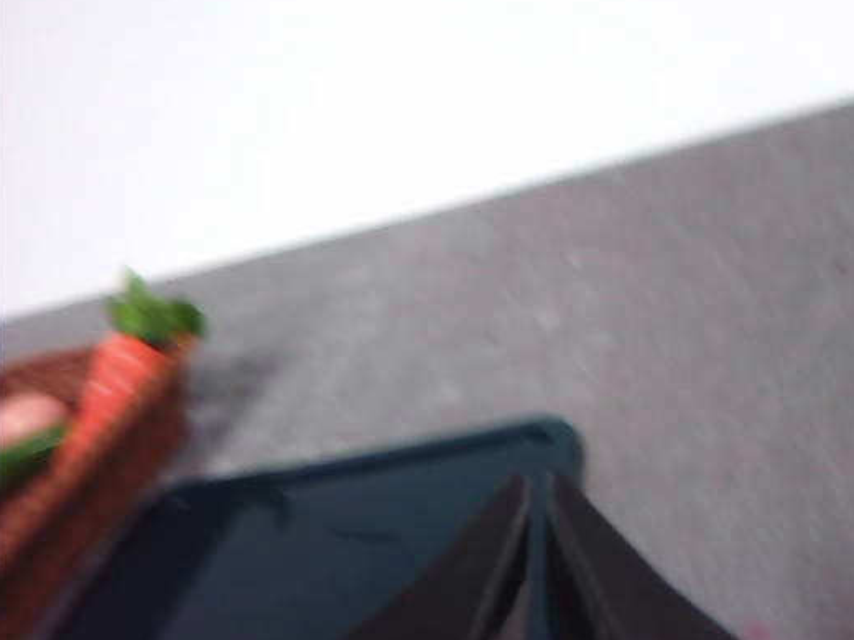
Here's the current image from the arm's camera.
the brown wicker basket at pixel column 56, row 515 lateral position vs fingertips (cm; count right as positive) = -24.8
fingertips to the brown wicker basket along approach axis (cm) = 21.9
Wrist-cam up/down from the tool axis toward the brown wicker basket = down
